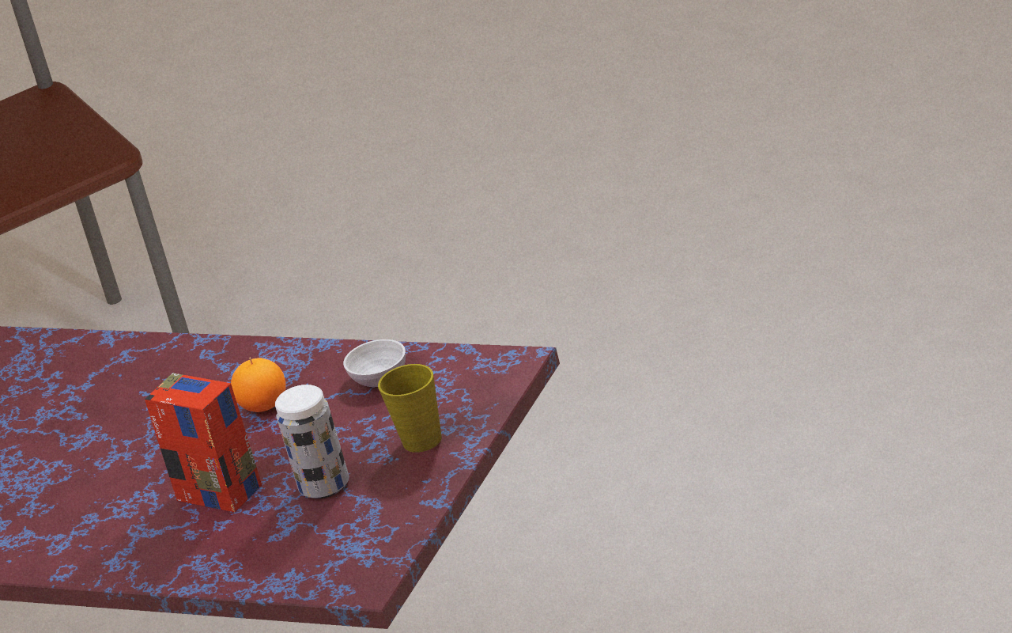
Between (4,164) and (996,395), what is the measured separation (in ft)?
5.763

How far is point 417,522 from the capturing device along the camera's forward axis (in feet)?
16.185

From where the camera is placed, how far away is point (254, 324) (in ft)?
22.638

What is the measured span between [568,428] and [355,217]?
0.937m

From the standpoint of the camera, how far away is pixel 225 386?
4998mm

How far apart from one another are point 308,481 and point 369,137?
246.3cm

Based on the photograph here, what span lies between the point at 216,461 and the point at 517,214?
6.878 ft

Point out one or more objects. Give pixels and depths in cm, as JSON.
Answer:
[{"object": "bowl", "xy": [374, 361], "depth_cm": 527.1}, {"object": "jar", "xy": [311, 441], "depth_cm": 497.8}]

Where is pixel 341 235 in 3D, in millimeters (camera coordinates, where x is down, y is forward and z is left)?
(-150, 7107, 304)

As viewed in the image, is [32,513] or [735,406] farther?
[735,406]

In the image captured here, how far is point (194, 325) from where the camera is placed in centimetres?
694.4

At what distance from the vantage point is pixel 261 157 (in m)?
7.438

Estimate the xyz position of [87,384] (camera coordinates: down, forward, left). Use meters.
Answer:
(0.096, 5.409, 0.590)

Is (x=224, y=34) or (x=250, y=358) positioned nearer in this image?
(x=250, y=358)

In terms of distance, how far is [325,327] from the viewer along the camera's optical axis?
683.6 centimetres

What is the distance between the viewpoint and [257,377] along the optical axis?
520.4 cm

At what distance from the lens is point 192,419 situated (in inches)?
196.30

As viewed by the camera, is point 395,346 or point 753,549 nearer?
point 395,346
